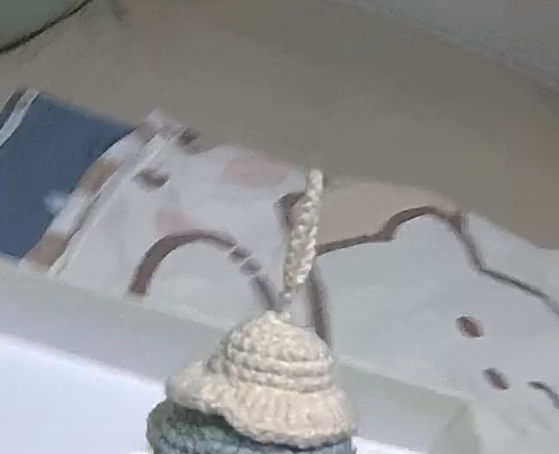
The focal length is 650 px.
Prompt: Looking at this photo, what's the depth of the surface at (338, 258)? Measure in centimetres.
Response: 46.3cm.

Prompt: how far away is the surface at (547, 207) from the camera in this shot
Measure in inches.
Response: 26.4in.

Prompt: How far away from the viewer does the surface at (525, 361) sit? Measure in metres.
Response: 0.431m.

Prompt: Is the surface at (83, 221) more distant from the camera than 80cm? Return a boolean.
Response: False

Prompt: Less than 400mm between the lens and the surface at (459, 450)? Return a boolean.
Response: True

